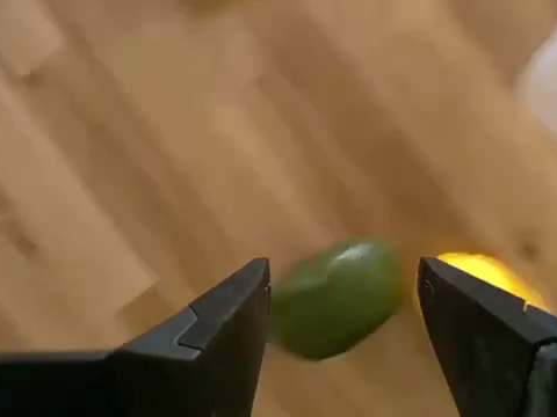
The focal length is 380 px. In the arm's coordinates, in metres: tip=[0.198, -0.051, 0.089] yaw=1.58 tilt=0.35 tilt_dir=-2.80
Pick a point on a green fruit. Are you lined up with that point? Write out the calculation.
Green fruit: pixel (338, 294)
Spot straight below the gripper: (355, 244)
Offset right in the picture ≈ -0.007 m
Offset up in the picture ≈ -0.022 m
Picture right, in the arm's axes = (cos(yaw), sin(yaw)) = (cos(1.58), sin(1.58)) = (-0.009, 1.000)
Picture up, in the arm's axes = (-sin(yaw), cos(yaw)) = (-1.000, -0.009)
Move = offset right × picture right + offset up × picture up = -0.007 × (-0.009, 1.000) + (-0.022) × (-1.000, -0.009) = (0.022, -0.007) m
Goal = tip + move = (0.198, -0.051) + (0.022, -0.007) = (0.220, -0.058) m
Distance to move = √(0.022² + (-0.007)²) = 0.023 m
Lined up (within 0.02 m)? 0.023 ≥ 0.02, so no
